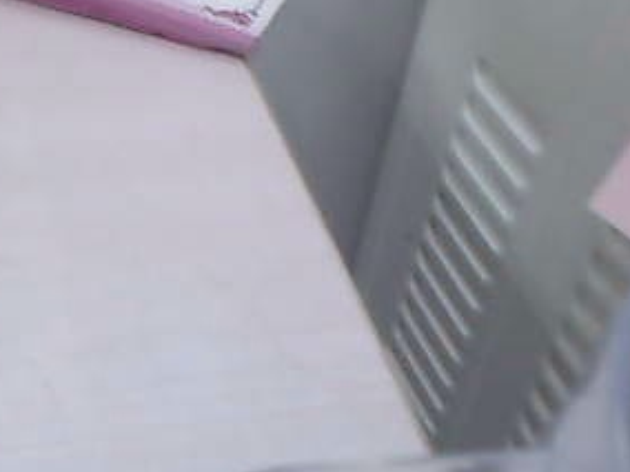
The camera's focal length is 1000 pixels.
(1) What depth does the camera see pixel (395, 306) at? Answer in cm. Number only.
Solution: 44.5
(2) What is the direct line distance between pixel (471, 7) and pixel (395, 306)? Answer in cm. Number only.
Solution: 14.3
(3) Depth to pixel (580, 209), please. Answer in cm. Number only.
Solution: 31.5
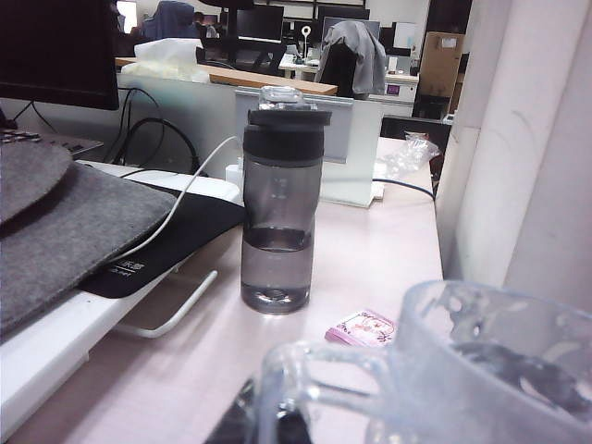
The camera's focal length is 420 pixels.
(4) What depth does the camera see the smoky-grey bottle near (280, 212) at? Answer in cm. Number only.
Solution: 36.2
(5) What is the direct line distance between pixel (11, 36) and pixel (546, 113)? Answer in cm. Number only.
Solution: 56.8
(6) Depth to the pink packet near (362, 326), please. Answer in cm. Number only.
Solution: 38.0
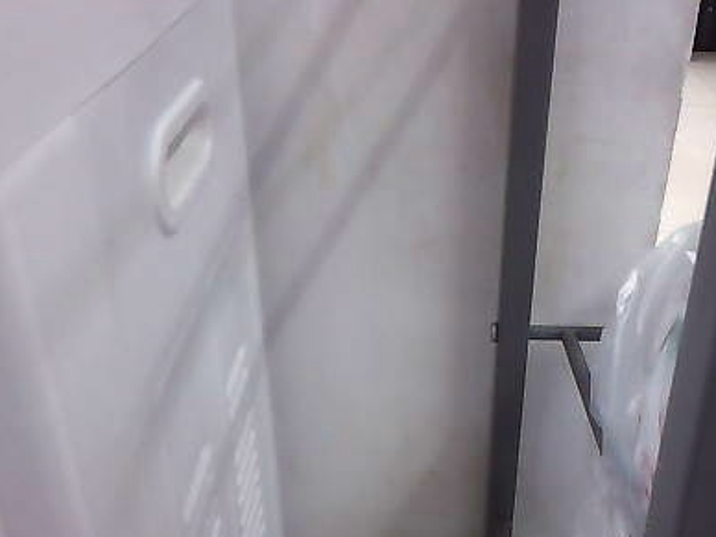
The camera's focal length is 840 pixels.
(7) What depth does the camera see pixel (174, 405) at? Answer in cm. Number only.
Solution: 33.8
(8) What is the direct line distance between pixel (657, 235) and pixel (416, 506)? Answer in cm. Number only.
Solution: 26.0
(9) Depth to pixel (242, 152), please. Answer in cm. Number only.
Solution: 47.1
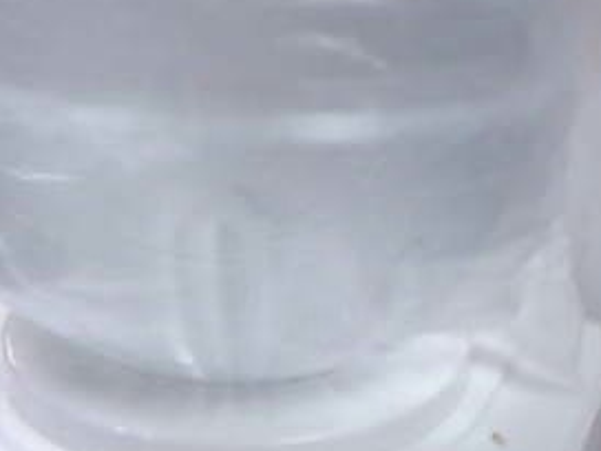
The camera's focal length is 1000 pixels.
(10) What depth does the camera see the bottle near (222, 25) at? Answer in cm. Number only.
Solution: 26.6
(11) What is the direct line distance between the bottle near (222, 25) and pixel (188, 58)? Answer in cm. Number only.
Solution: 1.3
(12) Depth to pixel (401, 69), please. Answer in cm. Number only.
Solution: 27.9
